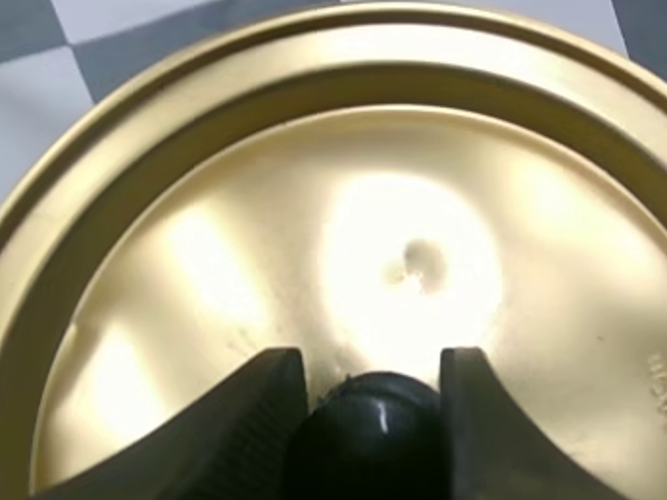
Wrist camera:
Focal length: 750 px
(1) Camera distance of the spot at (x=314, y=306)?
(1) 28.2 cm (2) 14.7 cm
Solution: 2
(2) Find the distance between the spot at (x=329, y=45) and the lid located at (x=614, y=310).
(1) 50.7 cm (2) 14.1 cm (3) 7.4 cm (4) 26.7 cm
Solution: 3
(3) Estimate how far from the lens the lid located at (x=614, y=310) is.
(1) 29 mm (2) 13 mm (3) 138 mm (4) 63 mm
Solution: 3
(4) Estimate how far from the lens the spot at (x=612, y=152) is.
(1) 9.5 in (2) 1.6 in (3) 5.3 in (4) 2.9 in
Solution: 3
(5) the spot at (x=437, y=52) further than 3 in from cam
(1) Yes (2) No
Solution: 1
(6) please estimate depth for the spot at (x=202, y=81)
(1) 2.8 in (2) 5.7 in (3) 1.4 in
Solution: 2
